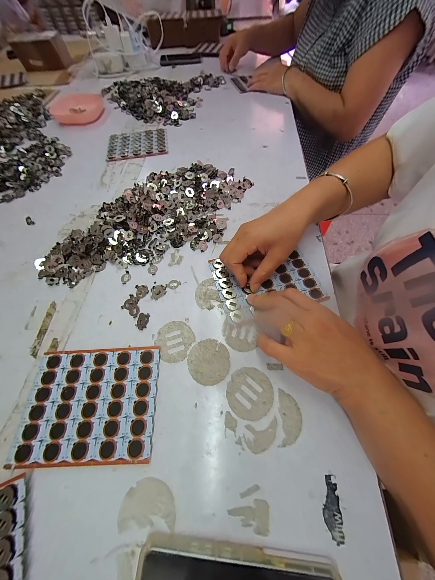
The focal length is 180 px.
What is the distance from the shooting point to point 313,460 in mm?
188

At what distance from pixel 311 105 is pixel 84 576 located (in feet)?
3.19

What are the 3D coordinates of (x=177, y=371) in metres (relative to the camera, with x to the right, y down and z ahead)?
(-0.050, 0.103, 0.231)

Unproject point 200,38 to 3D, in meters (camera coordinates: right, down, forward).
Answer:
(-0.073, -1.087, 0.791)

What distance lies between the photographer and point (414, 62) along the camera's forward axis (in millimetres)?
453

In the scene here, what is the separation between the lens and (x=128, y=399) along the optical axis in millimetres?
215

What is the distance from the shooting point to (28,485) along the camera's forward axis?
0.610 feet

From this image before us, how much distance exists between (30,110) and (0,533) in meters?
0.92

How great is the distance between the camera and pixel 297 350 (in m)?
0.19

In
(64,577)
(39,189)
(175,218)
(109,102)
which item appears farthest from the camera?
(109,102)

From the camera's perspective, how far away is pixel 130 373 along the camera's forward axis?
22.8cm

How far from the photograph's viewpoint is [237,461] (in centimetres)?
19.0

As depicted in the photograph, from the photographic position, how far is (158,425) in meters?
0.21

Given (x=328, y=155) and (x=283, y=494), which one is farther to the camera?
(x=328, y=155)

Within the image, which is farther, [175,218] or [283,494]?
[175,218]

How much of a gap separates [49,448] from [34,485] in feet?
0.10

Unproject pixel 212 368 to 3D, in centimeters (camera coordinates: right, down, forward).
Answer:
(-0.7, 9.8, 23.1)

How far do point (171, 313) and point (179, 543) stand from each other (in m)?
0.22

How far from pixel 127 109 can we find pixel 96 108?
0.09 metres

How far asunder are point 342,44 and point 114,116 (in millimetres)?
623

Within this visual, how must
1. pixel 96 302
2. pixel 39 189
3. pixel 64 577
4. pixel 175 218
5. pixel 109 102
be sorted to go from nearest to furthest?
1. pixel 64 577
2. pixel 96 302
3. pixel 175 218
4. pixel 39 189
5. pixel 109 102

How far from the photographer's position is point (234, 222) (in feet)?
1.10
